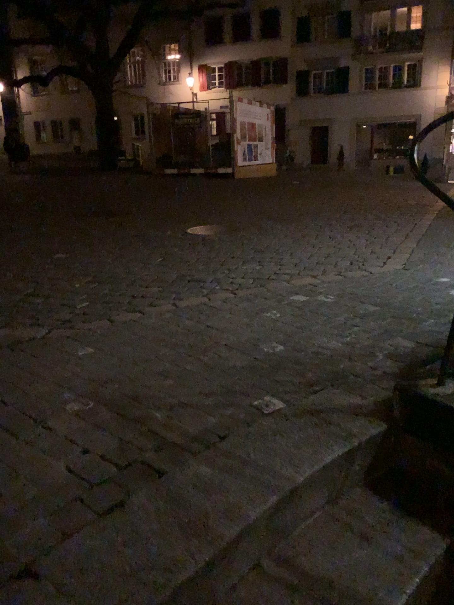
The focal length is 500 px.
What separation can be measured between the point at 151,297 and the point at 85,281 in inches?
30.7

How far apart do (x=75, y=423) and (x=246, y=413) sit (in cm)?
59

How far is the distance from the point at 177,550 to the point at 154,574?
77mm

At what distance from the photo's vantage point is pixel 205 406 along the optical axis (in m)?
1.82

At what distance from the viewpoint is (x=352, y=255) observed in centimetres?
407

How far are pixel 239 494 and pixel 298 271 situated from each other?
250cm

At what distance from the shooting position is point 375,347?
2.24 metres

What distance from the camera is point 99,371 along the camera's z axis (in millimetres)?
2164

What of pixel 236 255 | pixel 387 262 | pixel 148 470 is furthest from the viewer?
pixel 236 255

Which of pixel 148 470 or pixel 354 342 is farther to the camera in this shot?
pixel 354 342

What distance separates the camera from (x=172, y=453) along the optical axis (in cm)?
153

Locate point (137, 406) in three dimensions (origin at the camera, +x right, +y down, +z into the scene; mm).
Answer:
(-324, 403, 1826)

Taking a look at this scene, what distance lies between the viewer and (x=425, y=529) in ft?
4.77

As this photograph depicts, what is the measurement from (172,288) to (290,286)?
0.81 m

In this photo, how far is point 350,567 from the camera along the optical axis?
4.31ft

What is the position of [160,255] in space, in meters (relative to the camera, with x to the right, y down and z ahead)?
(-0.59, -0.37, 4.51)

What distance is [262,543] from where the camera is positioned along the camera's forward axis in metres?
1.33

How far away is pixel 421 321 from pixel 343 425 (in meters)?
1.04

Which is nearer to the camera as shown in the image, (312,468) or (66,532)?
(66,532)

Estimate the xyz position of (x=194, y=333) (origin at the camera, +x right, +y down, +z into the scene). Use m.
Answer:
(-0.17, 0.19, 2.58)

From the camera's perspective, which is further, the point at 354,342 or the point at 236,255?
the point at 236,255

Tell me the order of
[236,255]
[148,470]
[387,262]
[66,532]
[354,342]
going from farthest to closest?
1. [236,255]
2. [387,262]
3. [354,342]
4. [148,470]
5. [66,532]

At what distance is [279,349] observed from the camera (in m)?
2.31
